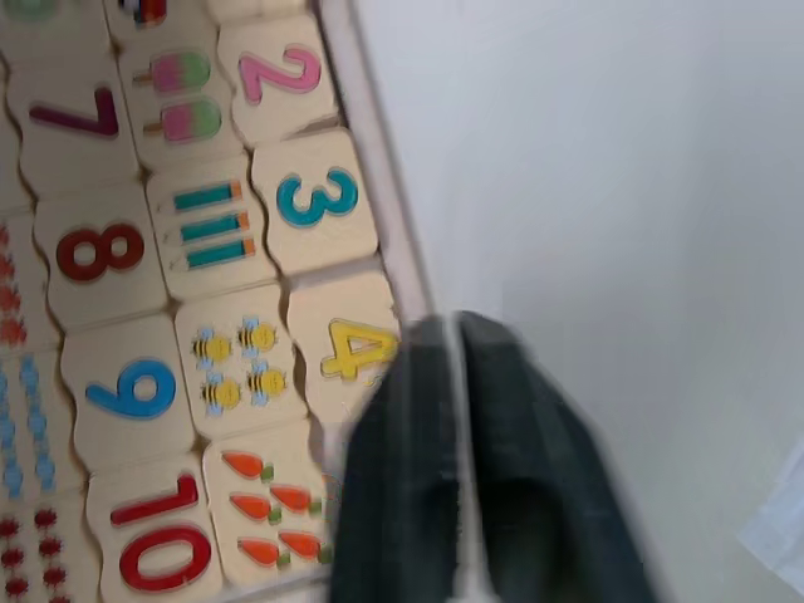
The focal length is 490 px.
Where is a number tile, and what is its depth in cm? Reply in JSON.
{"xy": [342, 320], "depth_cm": 12.8}
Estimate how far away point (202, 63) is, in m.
0.131
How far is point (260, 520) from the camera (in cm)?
12.1
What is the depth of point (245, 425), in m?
0.123
